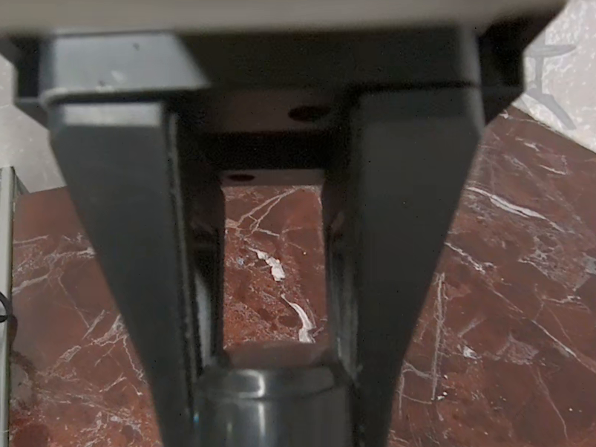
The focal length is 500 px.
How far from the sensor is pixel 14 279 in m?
0.46

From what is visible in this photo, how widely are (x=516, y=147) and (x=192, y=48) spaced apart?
0.68 metres

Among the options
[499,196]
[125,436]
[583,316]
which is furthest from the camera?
[499,196]

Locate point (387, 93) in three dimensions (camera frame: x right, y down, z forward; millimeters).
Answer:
(14, -19, 81)

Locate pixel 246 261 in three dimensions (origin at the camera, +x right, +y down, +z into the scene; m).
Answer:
(-0.051, 0.036, 0.487)

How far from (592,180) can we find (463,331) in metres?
0.32

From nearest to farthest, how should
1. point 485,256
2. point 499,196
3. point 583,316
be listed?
point 583,316, point 485,256, point 499,196

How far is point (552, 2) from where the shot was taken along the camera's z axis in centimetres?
8.7

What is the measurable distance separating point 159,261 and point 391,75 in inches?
1.83

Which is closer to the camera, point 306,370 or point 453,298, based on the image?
point 306,370

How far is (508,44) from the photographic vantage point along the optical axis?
98 mm

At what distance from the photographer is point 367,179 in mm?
82

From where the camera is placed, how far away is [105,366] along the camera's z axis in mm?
383

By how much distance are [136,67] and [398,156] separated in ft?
0.14

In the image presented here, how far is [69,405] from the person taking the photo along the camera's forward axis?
35.4cm

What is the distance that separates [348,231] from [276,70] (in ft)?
0.09

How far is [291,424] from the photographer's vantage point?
0.07 metres

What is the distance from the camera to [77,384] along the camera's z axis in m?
0.37

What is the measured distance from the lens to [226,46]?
79mm

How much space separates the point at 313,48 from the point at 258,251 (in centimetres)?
42.4

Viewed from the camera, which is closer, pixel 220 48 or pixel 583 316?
pixel 220 48

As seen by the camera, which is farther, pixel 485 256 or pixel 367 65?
pixel 485 256

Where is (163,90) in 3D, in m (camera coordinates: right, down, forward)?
(-0.021, -0.019, 0.079)
